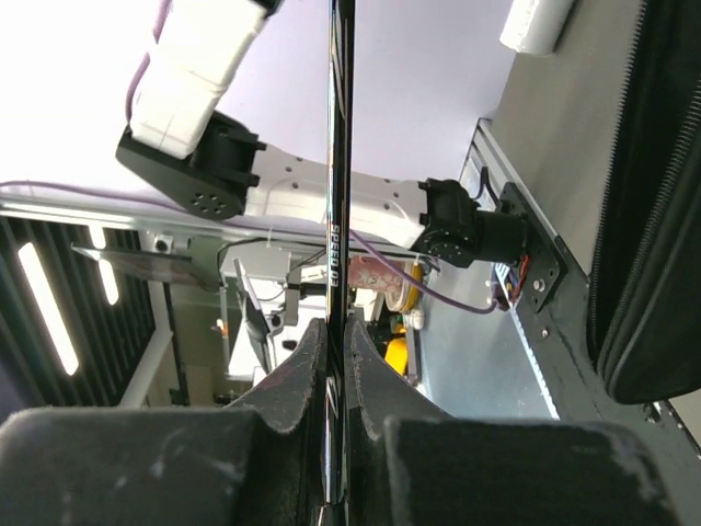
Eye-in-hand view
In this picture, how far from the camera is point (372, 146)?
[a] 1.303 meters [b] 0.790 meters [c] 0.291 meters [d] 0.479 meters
b
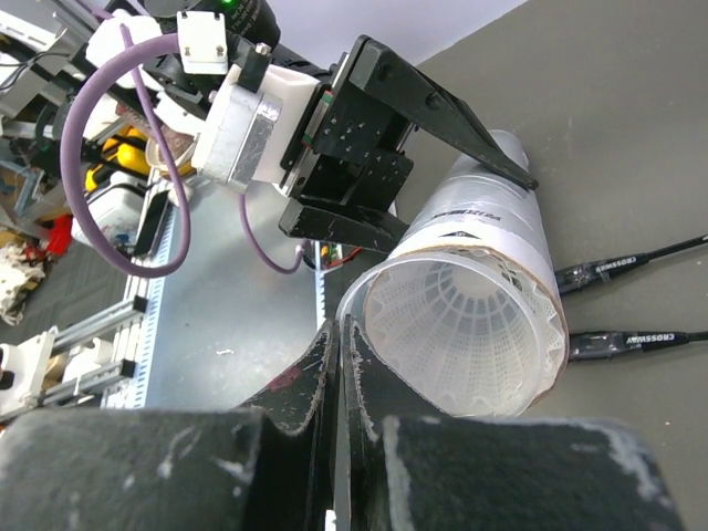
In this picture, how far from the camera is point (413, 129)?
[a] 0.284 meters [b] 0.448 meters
a
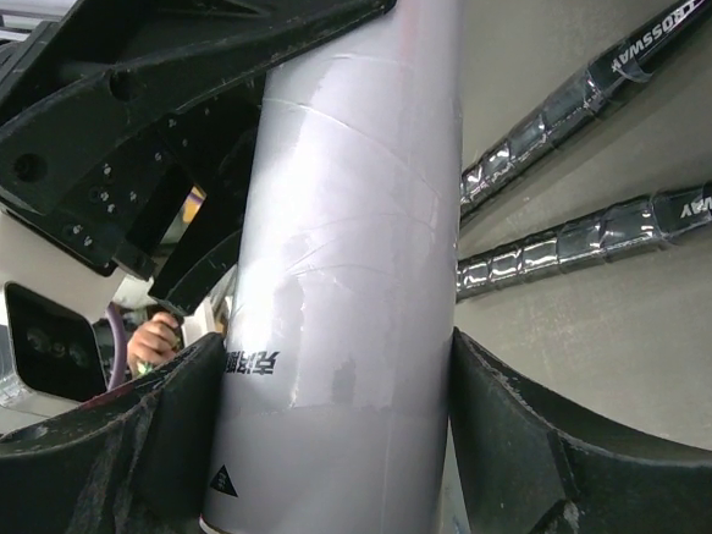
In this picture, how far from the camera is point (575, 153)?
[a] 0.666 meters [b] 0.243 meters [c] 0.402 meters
b
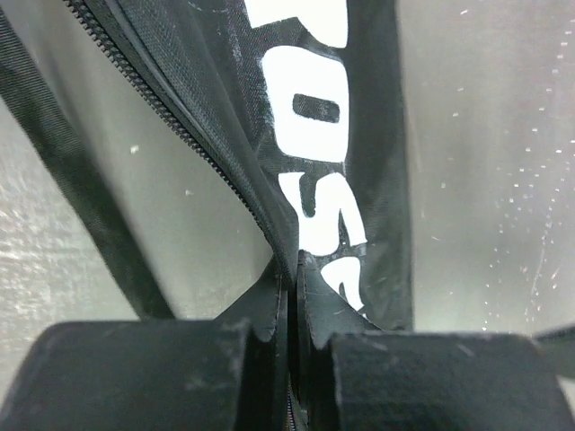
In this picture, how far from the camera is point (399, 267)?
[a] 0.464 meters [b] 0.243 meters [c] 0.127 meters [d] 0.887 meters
b
